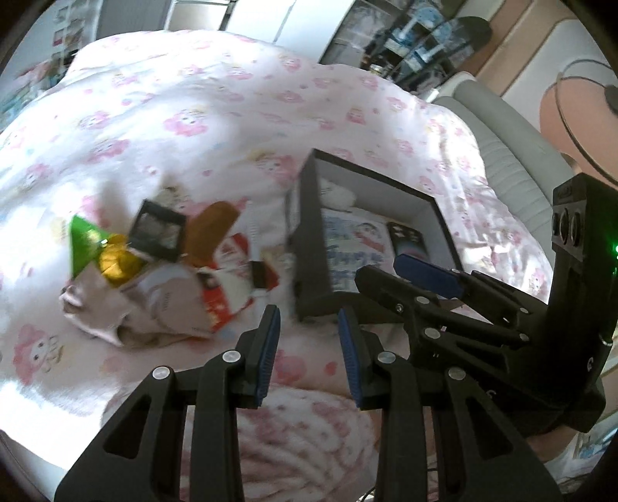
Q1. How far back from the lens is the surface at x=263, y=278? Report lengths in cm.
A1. Relative to the camera, the surface at x=263, y=278 sits at a depth of 31.3 centimeters.

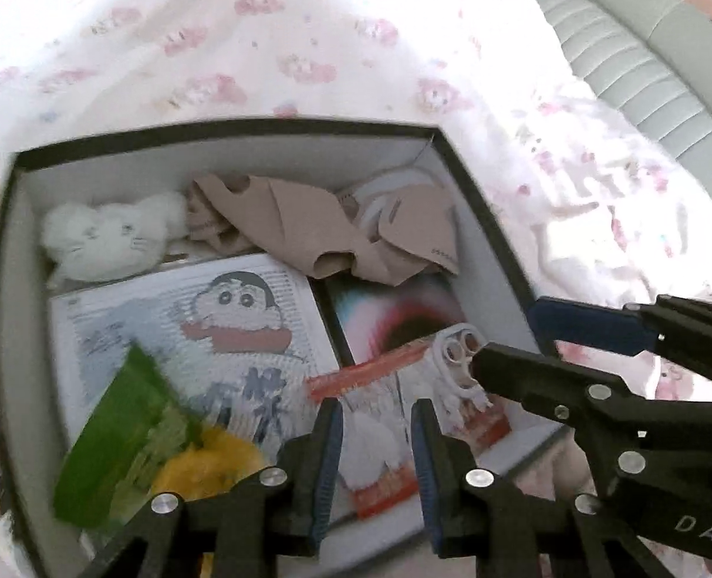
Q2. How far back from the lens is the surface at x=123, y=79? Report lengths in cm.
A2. Relative to the camera, the surface at x=123, y=79 sits at a depth of 33.4 centimeters.

